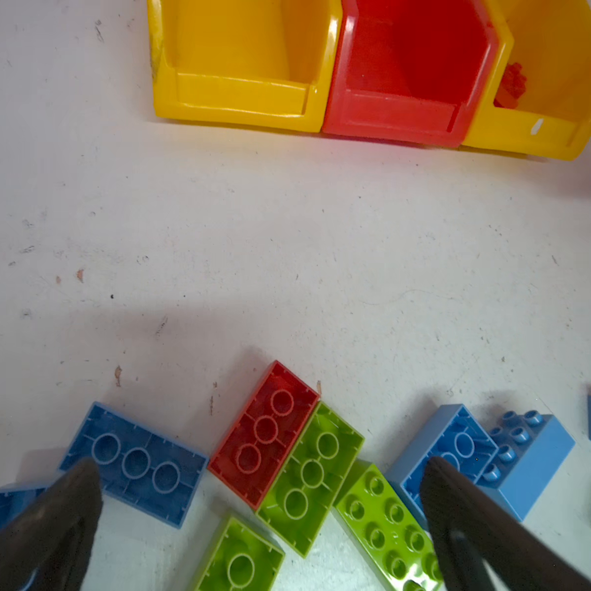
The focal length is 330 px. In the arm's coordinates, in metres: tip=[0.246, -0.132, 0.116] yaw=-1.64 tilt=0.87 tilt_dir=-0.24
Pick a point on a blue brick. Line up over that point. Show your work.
Blue brick: pixel (151, 471)
Going straight down, the gripper lands at: (223, 460)
Offset right in the picture ≈ -0.037 m
Offset up in the picture ≈ -0.004 m
Picture right, in the arm's axes = (cos(yaw), sin(yaw)) = (cos(-1.64), sin(-1.64)) = (-0.069, -0.998)
Picture up, in the arm's axes = (-sin(yaw), cos(yaw)) = (0.998, -0.069)
Move = offset right · picture right + offset up · picture up = -0.037 · (-0.069, -0.998) + (-0.004) · (0.998, -0.069) = (-0.001, 0.037) m
New position = tip + move = (0.246, -0.132) + (-0.001, 0.037) = (0.245, -0.095) m
Distance to move = √((-0.001)² + 0.037²) = 0.037 m
Lined up already (within 0.02 m)? 0.037 ≥ 0.02, so no
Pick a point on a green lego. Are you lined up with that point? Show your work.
Green lego: pixel (295, 506)
Going straight down, the gripper lands at: (223, 460)
Offset right in the picture ≈ 0.039 m
Offset up in the picture ≈ -0.020 m
Picture right, in the arm's axes = (cos(yaw), sin(yaw)) = (cos(-1.64), sin(-1.64)) = (-0.069, -0.998)
Picture up, in the arm's axes = (-sin(yaw), cos(yaw)) = (0.998, -0.069)
Move = offset right · picture right + offset up · picture up = 0.039 · (-0.069, -0.998) + (-0.020) · (0.998, -0.069) = (-0.023, -0.038) m
New position = tip + move = (0.246, -0.132) + (-0.023, -0.038) = (0.223, -0.170) m
Distance to move = √((-0.023)² + (-0.038)²) = 0.044 m
Lined up (within 0.02 m)? 0.044 ≥ 0.02, so no
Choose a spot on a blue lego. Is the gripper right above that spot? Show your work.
Blue lego: pixel (453, 438)
Going straight down, the gripper lands at: (223, 460)
Offset right in the picture ≈ 0.137 m
Offset up in the picture ≈ 0.010 m
Picture right, in the arm's axes = (cos(yaw), sin(yaw)) = (cos(-1.64), sin(-1.64)) = (-0.069, -0.998)
Picture up, in the arm's axes = (-sin(yaw), cos(yaw)) = (0.998, -0.069)
Move = offset right · picture right + offset up · picture up = 0.137 · (-0.069, -0.998) + 0.010 · (0.998, -0.069) = (0.001, -0.137) m
New position = tip + move = (0.246, -0.132) + (0.001, -0.137) = (0.247, -0.269) m
Distance to move = √(0.001² + (-0.137)²) = 0.137 m
Lined up (within 0.02 m)? 0.137 ≥ 0.02, so no
